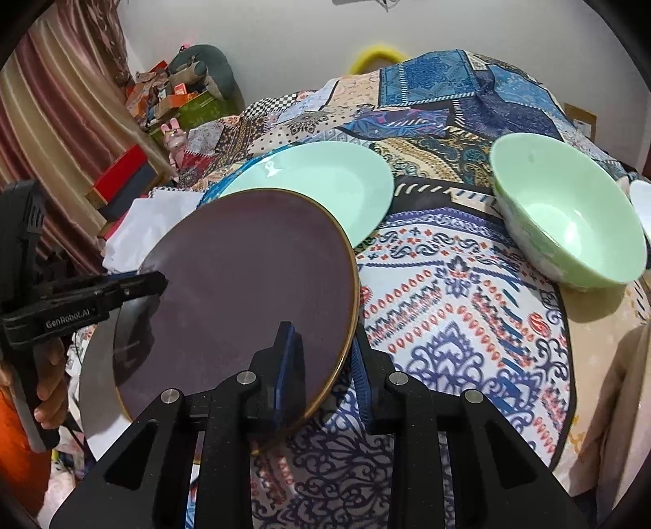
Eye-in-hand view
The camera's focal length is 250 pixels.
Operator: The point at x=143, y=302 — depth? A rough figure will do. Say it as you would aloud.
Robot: seventeen centimetres
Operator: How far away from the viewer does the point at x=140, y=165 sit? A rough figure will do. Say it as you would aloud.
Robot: seventy-six centimetres
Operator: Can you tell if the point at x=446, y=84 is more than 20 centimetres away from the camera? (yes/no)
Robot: yes
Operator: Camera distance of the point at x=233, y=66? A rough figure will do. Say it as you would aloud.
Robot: one hundred thirteen centimetres
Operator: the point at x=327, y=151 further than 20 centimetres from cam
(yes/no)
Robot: yes
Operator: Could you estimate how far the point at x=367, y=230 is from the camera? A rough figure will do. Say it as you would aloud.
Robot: seventeen centimetres
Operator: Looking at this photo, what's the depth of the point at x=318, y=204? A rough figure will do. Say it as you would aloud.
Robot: sixteen centimetres
